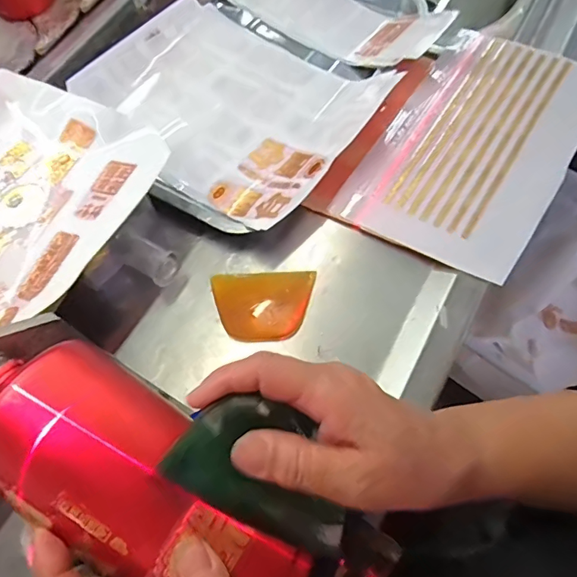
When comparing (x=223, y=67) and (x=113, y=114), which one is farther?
(x=223, y=67)

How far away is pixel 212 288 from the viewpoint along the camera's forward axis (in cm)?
38.5

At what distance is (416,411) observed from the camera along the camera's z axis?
221 mm

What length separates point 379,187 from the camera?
0.421 meters

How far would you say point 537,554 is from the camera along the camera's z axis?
243 millimetres

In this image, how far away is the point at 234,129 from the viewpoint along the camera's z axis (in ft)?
1.533

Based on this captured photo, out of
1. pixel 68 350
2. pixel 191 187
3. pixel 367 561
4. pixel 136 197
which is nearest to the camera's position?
pixel 68 350

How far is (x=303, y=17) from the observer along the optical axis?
1.729 ft

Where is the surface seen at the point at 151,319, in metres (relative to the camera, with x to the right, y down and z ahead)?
(-0.120, 0.027, 0.396)

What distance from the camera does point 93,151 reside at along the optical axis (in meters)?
0.393

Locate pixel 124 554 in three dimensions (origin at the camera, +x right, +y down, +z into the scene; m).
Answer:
(-0.073, 0.119, 0.199)

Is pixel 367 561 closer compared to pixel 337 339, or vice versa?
pixel 367 561

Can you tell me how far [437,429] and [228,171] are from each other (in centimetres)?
31.5

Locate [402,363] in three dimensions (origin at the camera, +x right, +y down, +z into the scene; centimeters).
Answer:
(8.5, 5.7, 35.0)

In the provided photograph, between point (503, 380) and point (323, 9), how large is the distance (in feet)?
2.071

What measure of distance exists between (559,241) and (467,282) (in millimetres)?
765

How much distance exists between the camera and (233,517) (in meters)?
0.210

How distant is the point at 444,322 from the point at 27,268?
1.071 feet

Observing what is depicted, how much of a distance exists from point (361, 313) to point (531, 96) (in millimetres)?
293

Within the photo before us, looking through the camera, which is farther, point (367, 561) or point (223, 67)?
point (223, 67)

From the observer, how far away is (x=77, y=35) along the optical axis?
0.505 metres

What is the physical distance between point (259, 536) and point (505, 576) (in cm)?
13.7

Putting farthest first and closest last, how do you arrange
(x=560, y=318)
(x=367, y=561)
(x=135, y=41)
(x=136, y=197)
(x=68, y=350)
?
(x=560, y=318) > (x=135, y=41) > (x=136, y=197) > (x=367, y=561) > (x=68, y=350)
